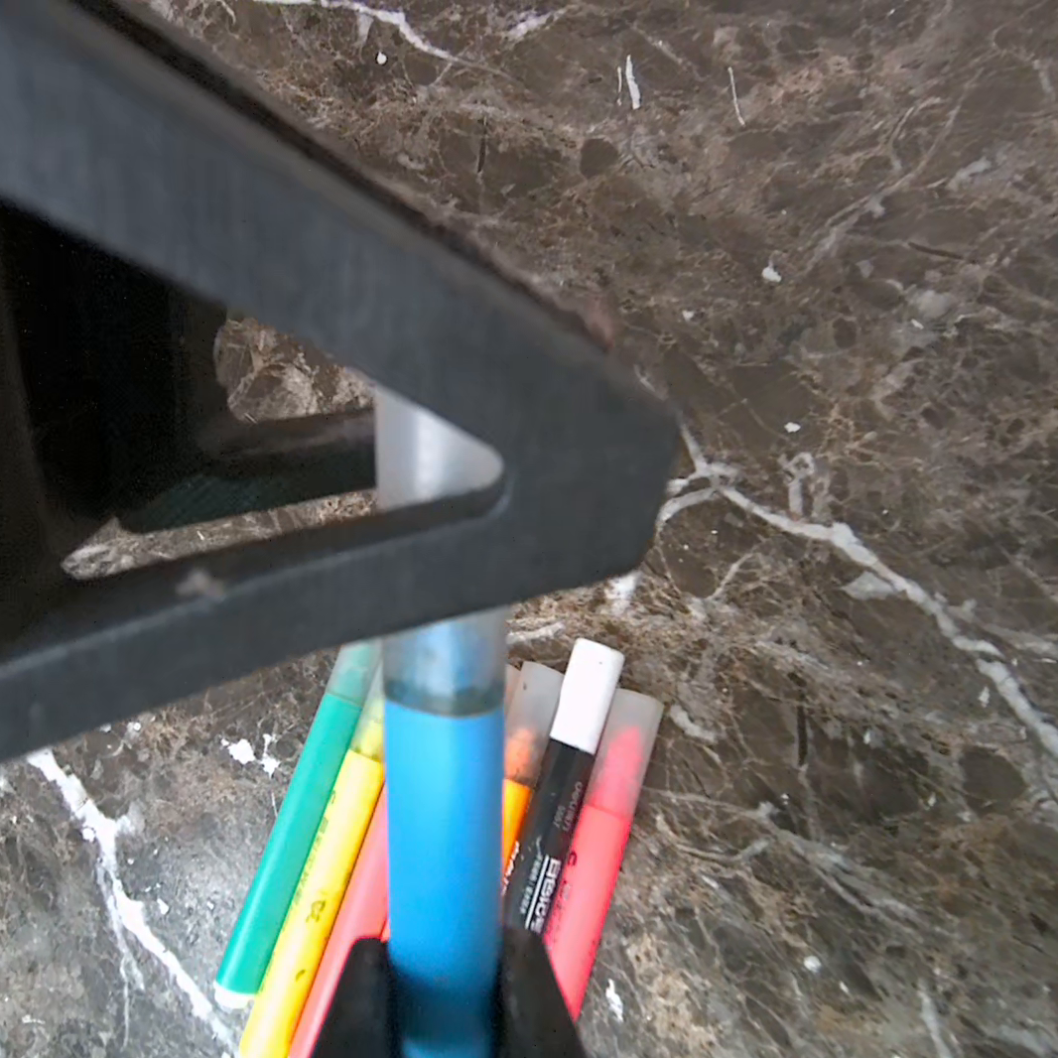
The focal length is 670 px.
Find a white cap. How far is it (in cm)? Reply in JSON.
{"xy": [591, 680], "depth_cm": 21.0}
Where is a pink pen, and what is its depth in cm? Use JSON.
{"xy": [603, 825], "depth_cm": 20.1}
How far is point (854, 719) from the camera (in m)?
0.201
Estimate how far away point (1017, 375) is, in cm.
21.3
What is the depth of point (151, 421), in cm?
10.1
